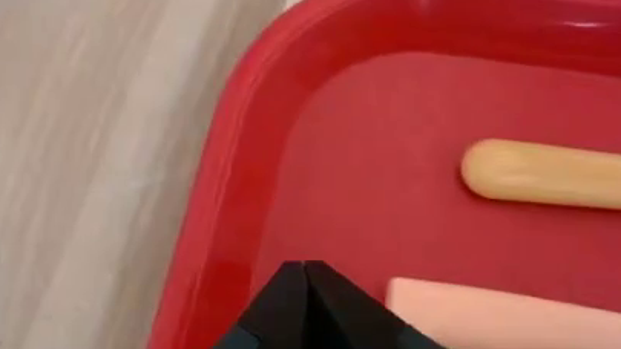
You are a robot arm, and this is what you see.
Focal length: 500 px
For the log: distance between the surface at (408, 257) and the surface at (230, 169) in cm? Best guess: 6.0cm.
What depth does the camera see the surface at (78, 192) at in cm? It's about 16.7cm away.
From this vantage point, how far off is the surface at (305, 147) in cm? 16.6cm, roughly.
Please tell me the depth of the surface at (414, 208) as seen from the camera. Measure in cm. Somewhere near 15.8cm.
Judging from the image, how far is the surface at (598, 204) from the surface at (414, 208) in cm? That's roughly 5.1cm.
